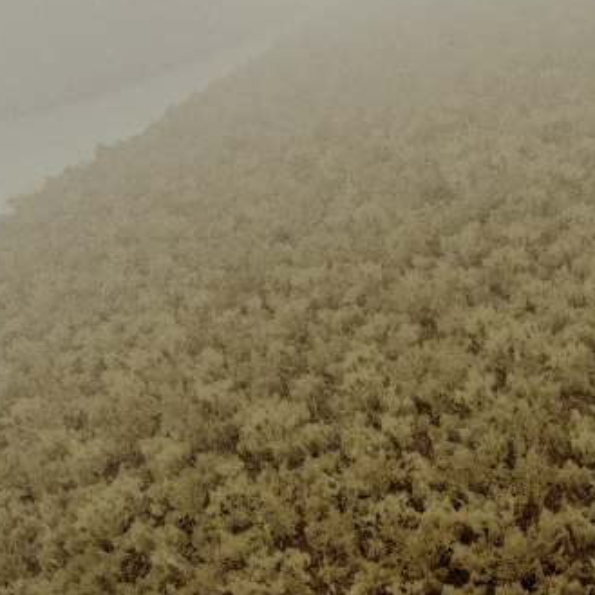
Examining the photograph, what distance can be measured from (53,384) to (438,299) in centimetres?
612

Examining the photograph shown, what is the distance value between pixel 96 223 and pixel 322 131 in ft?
24.0

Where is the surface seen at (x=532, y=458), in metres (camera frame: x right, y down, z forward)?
(2.27, 1.55, 5.23)

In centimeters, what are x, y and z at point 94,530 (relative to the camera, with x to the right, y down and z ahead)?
(-226, 265, 648)

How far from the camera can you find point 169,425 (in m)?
8.09

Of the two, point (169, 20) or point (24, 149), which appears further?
point (169, 20)

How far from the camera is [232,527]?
640 cm

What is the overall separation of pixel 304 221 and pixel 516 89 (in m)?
9.00

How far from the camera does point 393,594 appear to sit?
15.8ft

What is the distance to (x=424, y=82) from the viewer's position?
1972 centimetres

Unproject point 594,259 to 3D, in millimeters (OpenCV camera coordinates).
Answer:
(4274, -526, 8051)

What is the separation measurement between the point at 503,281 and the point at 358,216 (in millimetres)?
3939

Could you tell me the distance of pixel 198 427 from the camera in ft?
24.9

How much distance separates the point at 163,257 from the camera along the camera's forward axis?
42.4 feet

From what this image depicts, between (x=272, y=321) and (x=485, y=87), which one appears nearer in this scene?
(x=272, y=321)

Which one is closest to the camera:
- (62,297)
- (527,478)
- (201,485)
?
(527,478)

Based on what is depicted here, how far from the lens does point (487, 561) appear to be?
466 cm

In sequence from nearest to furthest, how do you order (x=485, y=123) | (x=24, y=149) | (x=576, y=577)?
(x=576, y=577) < (x=485, y=123) < (x=24, y=149)

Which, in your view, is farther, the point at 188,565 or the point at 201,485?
the point at 201,485

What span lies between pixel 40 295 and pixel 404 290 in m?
8.18

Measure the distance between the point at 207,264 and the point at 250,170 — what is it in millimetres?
6392

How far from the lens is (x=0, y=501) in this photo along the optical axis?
7562 mm

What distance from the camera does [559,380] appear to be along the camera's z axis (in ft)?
22.1
